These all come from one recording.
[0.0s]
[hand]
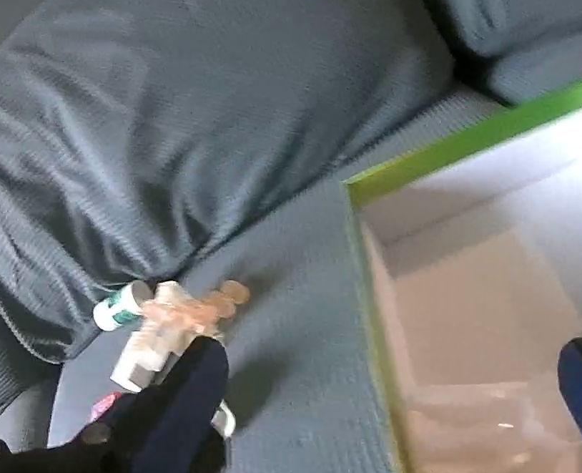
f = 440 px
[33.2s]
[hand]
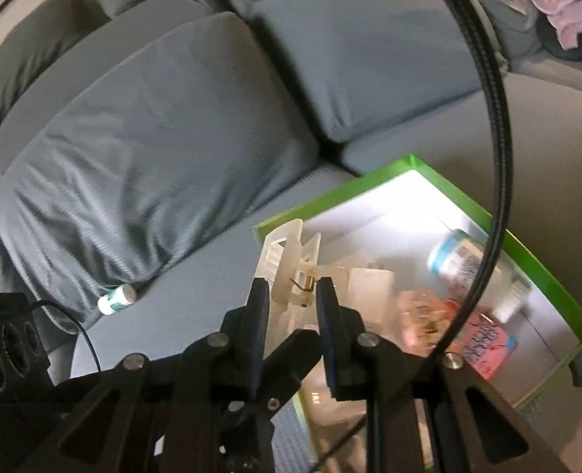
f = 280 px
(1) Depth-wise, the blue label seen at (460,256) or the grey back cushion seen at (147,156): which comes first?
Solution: blue label
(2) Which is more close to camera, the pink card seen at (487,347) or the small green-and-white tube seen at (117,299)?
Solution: pink card
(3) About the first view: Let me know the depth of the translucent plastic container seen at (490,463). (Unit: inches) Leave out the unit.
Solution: 5.5
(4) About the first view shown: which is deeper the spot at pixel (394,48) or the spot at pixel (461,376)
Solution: spot at pixel (394,48)
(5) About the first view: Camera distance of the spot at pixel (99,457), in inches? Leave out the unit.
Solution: 2.8
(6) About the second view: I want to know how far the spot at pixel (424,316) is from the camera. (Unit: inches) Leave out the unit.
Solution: 6.8
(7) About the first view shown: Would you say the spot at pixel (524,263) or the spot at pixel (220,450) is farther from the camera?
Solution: spot at pixel (524,263)
